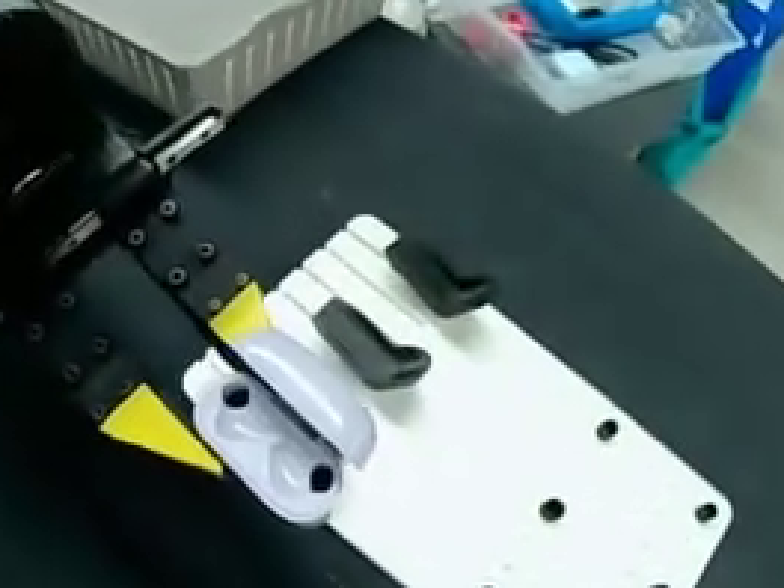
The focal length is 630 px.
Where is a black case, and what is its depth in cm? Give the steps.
Pixel: (363, 345)
Edges: (313, 315), (418, 383)
Size in pixels = sqrt((418 - 313)**2 + (383 - 315)**2) = 125 px
Actual size ~ 6.7 cm
Distance from the camera = focal length * actual size / size in pixels = 630 * 6.7 / 125 = 33.8 cm
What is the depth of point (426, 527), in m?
0.323
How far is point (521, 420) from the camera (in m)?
0.354
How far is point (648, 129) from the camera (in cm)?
79.6
